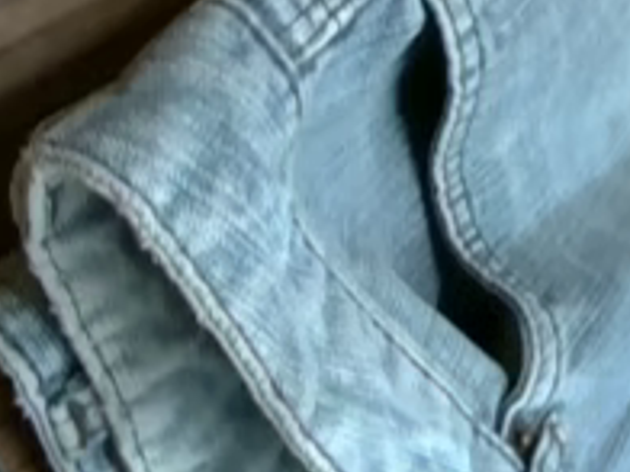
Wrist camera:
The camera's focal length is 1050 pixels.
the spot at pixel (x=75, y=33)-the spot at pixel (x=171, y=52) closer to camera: spot at pixel (x=171, y=52)
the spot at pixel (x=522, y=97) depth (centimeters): 24
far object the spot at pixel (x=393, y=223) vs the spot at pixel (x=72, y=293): spot at pixel (x=393, y=223)
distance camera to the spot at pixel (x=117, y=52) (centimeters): 20
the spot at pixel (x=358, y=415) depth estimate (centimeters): 17
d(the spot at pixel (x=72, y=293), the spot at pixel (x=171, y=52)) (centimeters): 4
